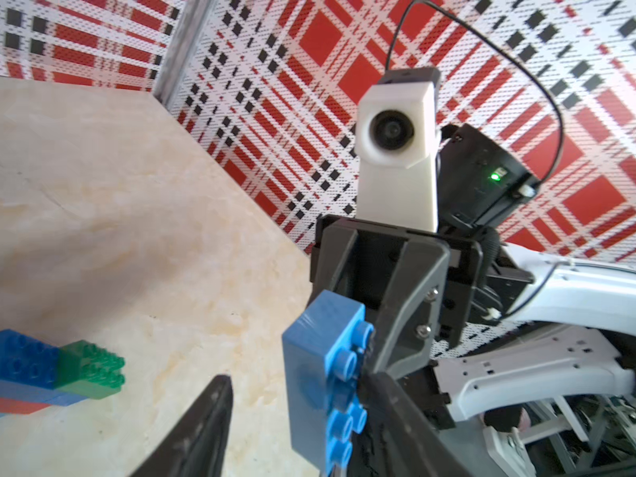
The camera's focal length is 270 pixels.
How far does the camera sit from the heart at pixel [13, 367]?
Options: 28.8 cm | 85.8 cm | 16.7 cm | 49.8 cm
16.7 cm
I'm trying to figure out if pixel [269, 62] or pixel [41, 219] is closer to the camera. Which?
Options: pixel [41, 219] | pixel [269, 62]
pixel [41, 219]
Tell me the distance from the viewpoint to pixel [112, 220].
Options: 54.5 cm | 35.8 cm
35.8 cm
Which is further off, pixel [141, 227] or pixel [586, 111]?
Options: pixel [141, 227] | pixel [586, 111]
pixel [586, 111]
I'd like the distance from the camera to pixel [380, 249].
Options: 7.7 cm | 71.0 cm | 33.9 cm | 16.2 cm
16.2 cm
